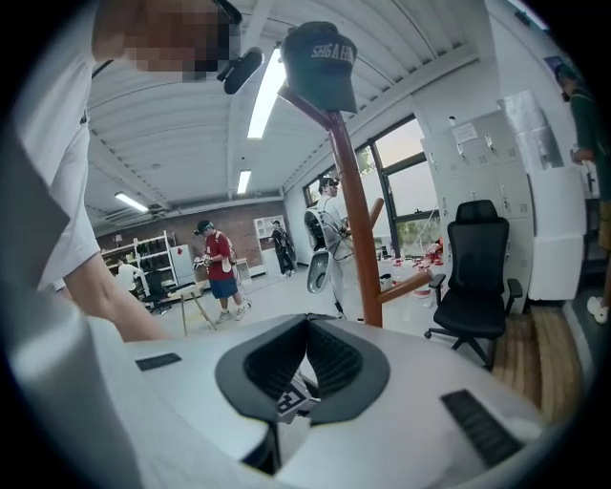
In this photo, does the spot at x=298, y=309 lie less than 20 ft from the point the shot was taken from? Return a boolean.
True

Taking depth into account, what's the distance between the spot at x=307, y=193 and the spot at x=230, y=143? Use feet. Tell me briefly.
That's roughly 11.0 ft.

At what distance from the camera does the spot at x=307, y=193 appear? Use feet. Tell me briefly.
It's roughly 16.7 ft from the lens.

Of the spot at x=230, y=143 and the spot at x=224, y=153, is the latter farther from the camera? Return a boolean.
True

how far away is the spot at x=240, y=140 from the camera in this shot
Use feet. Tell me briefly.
I'd estimate 7.5 ft.

